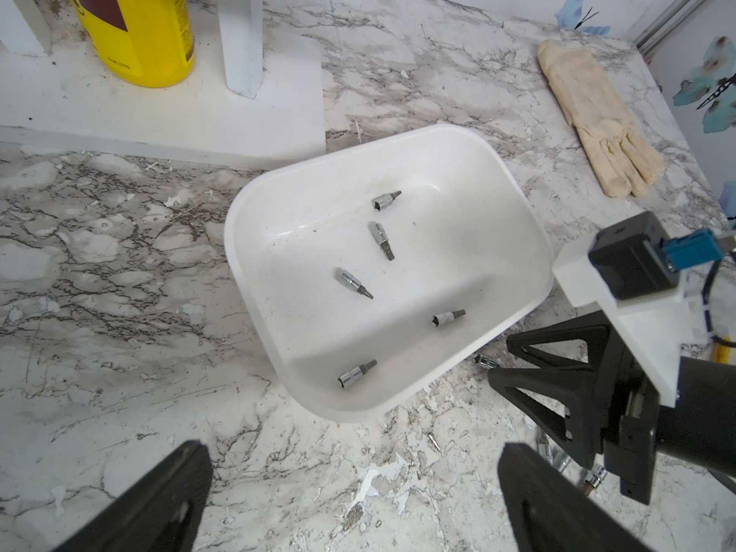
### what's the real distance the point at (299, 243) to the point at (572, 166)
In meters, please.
0.379

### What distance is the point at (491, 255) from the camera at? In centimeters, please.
32.7

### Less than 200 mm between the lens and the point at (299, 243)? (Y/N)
N

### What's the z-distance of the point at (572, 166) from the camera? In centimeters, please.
42.4

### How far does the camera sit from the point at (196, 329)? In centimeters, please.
22.1

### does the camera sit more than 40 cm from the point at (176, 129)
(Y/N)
N

